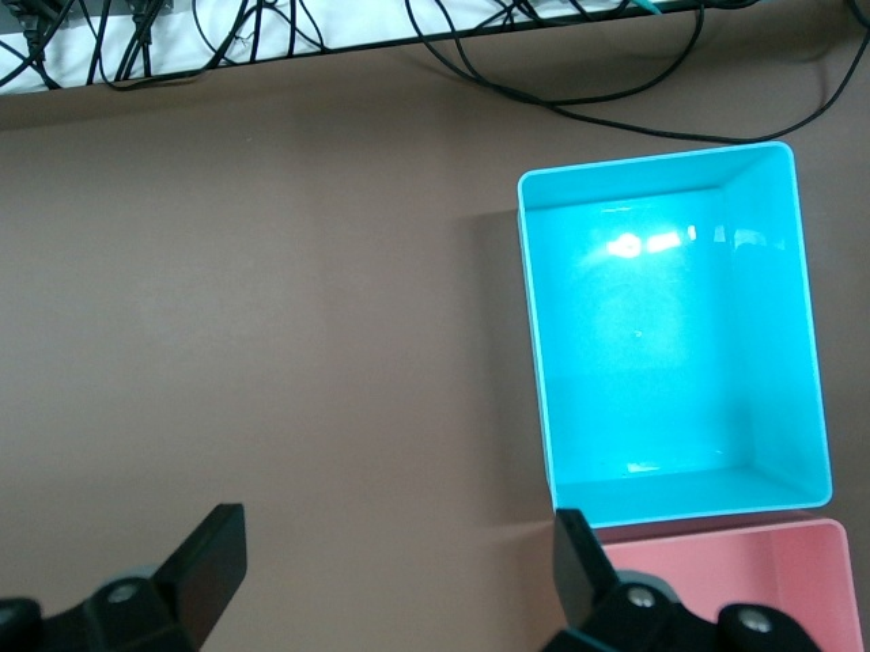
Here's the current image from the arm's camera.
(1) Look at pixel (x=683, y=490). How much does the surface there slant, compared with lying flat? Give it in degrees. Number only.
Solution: 87
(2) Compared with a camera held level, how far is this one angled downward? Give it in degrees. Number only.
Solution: 86
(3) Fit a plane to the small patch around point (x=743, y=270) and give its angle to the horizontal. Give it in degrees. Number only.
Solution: 83
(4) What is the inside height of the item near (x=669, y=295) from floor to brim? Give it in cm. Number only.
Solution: 10
